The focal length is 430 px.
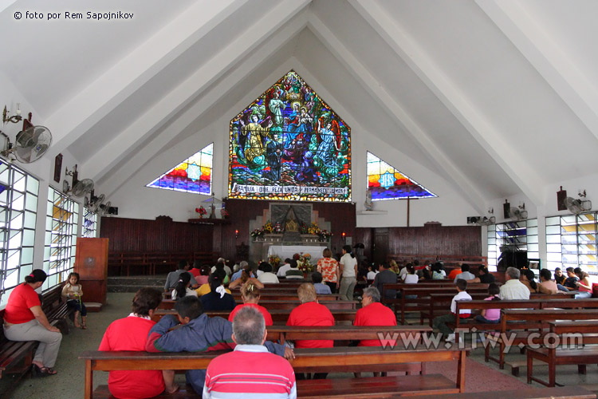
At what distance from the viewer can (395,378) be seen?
11.0ft

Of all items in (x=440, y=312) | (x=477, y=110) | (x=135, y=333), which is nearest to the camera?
(x=135, y=333)

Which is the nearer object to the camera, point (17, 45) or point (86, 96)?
point (17, 45)

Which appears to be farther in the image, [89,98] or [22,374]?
[89,98]

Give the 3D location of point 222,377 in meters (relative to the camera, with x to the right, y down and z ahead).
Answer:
(-0.35, 0.82, 1.97)

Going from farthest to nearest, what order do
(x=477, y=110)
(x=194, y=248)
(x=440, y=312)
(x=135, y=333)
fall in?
(x=194, y=248)
(x=477, y=110)
(x=440, y=312)
(x=135, y=333)

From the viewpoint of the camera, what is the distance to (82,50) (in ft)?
19.0

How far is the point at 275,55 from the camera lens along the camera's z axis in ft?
53.7

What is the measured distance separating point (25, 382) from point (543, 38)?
919cm

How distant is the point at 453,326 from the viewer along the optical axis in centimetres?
575

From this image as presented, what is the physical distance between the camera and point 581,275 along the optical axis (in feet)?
25.3

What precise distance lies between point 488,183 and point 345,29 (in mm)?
6652

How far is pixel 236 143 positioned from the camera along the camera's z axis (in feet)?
55.7

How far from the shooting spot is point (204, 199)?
1586 centimetres

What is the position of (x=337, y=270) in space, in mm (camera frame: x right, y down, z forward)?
(764, 1409, 8438)

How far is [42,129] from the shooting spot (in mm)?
5277

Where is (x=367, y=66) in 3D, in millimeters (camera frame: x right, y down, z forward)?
(2165, -4168, 13414)

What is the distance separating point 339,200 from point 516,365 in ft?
42.9

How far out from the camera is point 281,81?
17906mm

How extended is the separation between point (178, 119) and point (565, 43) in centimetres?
952

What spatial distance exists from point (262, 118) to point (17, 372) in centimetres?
1435

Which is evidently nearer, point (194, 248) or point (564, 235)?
point (564, 235)

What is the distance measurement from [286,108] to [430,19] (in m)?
8.96
